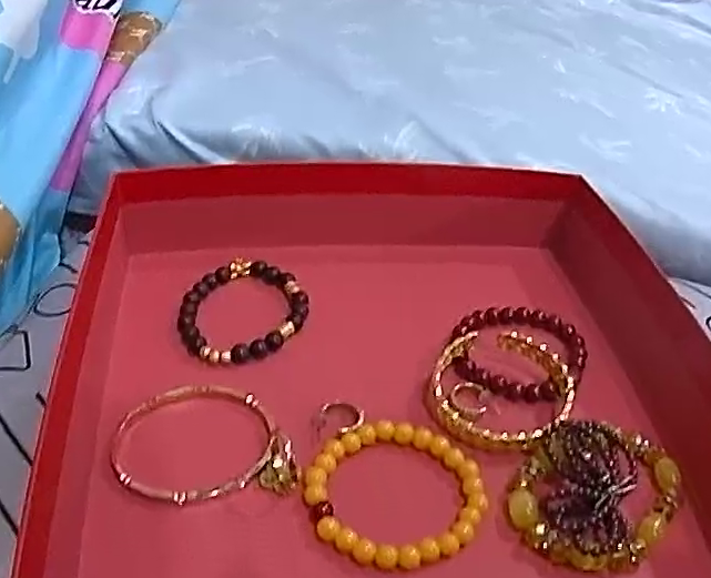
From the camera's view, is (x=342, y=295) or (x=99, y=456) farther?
(x=342, y=295)

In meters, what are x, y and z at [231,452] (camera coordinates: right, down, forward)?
(-0.045, 0.059, 0.240)

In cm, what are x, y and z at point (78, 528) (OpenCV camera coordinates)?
(-9.1, 7.7, 20.1)

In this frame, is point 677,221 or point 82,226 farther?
point 82,226

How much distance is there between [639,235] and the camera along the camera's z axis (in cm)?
37.0

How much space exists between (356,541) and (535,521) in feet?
0.206

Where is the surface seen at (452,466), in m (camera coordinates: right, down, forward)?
(0.036, 0.063, 0.240)

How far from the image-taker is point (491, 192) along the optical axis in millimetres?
349

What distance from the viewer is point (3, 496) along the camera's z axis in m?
0.213

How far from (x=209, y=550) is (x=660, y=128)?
0.447m

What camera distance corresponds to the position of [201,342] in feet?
0.917

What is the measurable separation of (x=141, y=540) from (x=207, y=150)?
10.00 inches

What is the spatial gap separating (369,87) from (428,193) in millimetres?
137

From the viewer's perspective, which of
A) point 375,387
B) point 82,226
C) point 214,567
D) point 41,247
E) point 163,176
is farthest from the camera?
point 82,226

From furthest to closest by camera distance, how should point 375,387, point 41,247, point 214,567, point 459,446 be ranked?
point 41,247, point 375,387, point 459,446, point 214,567

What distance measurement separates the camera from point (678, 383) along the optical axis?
0.854ft

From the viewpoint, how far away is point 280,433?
0.805ft

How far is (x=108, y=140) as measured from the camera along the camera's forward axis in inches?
15.76

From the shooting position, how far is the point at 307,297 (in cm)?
31.8

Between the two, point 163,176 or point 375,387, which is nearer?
point 375,387

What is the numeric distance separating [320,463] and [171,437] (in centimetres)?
5.7

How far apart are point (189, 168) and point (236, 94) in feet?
0.428

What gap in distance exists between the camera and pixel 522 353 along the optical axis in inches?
11.22
